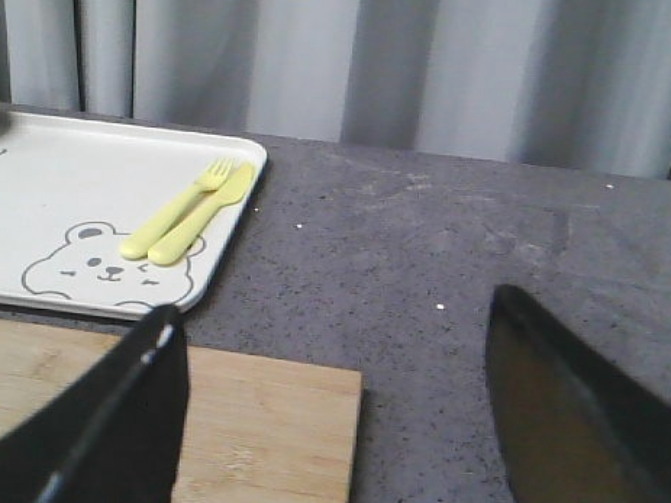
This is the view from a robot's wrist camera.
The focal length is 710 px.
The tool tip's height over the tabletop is 8.8 inches.
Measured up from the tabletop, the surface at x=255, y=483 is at 0.7 inches.
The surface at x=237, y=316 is 0.0 inches above the tabletop.
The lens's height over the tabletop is 11.9 inches.
